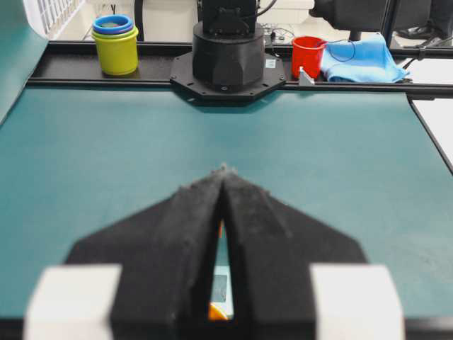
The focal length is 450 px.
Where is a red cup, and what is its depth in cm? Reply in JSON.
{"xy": [308, 56], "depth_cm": 84.6}
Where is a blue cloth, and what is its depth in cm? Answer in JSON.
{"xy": [357, 59], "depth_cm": 91.7}
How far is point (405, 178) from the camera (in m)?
0.616
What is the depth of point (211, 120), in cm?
74.9
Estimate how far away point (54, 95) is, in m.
0.821
